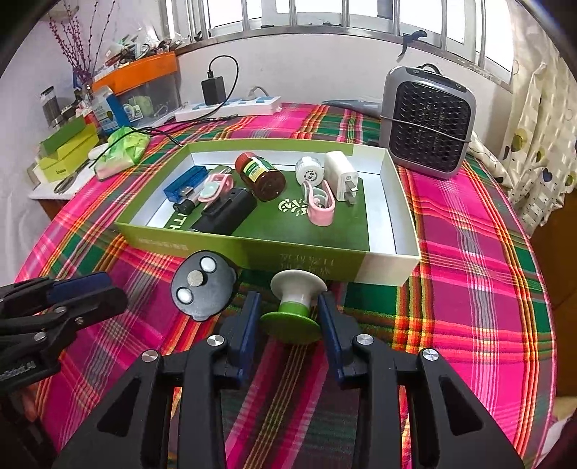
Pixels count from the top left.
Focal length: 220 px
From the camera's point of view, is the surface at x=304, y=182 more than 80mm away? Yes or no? yes
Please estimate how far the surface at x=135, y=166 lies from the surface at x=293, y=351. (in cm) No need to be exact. 37cm
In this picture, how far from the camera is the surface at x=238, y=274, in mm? 155mm
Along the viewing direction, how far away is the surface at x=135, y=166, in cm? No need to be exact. 30cm
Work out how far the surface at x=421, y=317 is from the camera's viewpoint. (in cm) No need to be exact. 13cm
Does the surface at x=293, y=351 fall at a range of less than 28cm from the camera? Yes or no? yes
